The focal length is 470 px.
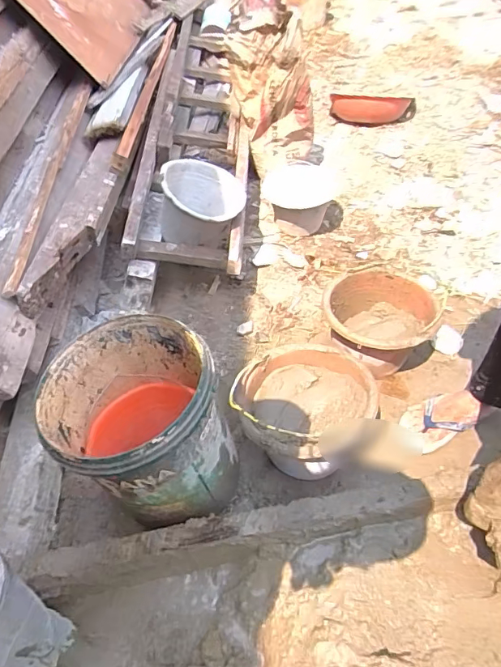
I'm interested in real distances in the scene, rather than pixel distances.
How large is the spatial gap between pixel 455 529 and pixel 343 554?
0.706 ft

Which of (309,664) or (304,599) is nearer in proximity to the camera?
(309,664)

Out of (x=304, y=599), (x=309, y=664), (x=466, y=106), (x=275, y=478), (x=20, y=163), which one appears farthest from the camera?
(x=466, y=106)

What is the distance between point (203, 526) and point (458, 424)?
23.78 inches

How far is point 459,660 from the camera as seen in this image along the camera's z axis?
0.729 metres

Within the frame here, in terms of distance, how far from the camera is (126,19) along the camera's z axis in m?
2.380

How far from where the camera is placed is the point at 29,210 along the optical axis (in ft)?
4.045

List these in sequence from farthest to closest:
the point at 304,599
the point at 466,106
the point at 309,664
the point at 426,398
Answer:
1. the point at 466,106
2. the point at 426,398
3. the point at 304,599
4. the point at 309,664

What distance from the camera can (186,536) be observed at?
82.8 centimetres

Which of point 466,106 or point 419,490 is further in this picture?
point 466,106

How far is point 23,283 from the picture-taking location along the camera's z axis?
1.042 metres

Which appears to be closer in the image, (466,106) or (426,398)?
(426,398)

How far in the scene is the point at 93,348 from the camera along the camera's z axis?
2.935 ft

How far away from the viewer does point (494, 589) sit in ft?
2.666

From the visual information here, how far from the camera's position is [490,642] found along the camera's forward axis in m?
0.758

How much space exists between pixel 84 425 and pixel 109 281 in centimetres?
74.9

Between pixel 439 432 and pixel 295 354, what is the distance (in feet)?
1.210

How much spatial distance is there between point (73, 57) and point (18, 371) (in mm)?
1319

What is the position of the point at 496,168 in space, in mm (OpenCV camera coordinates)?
(999, -670, 1894)

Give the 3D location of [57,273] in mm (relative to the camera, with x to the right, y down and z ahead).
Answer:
(-469, -147, 1136)

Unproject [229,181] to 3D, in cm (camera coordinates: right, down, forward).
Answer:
(-6.8, -47.8, 146.7)

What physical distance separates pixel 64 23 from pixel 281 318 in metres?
1.440

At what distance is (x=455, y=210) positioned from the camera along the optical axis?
1.715m
